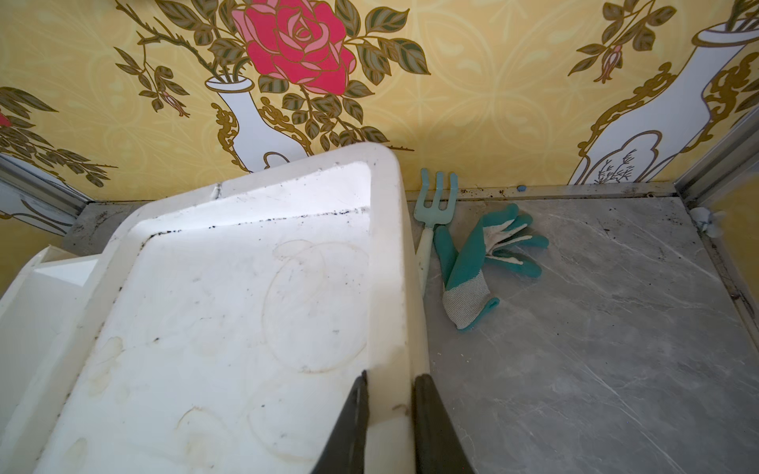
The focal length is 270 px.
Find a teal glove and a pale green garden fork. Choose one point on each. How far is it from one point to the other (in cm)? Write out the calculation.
Teal glove: at (499, 231), depth ≈ 36.7 cm
Pale green garden fork: at (433, 216), depth ≈ 42.5 cm
Gap across the image ≈ 8.3 cm
Depth gap = 42.5 − 36.7 = 5.8 cm
Straight-line distance = √(gap across the image² + depth gap²) = √(8.3² + 5.8²) = 10.1 cm
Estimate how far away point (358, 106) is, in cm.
35.9
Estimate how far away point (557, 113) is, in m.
0.33
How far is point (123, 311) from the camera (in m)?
0.19
